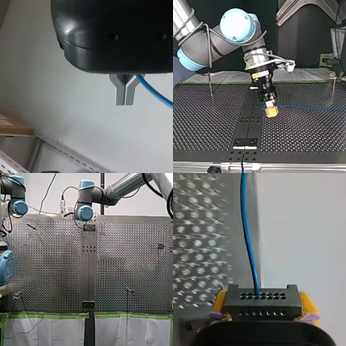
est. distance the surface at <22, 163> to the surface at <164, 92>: 0.99 meters
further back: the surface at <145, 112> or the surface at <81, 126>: the surface at <81, 126>
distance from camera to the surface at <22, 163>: 1.43 meters
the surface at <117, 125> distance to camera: 1.13 meters
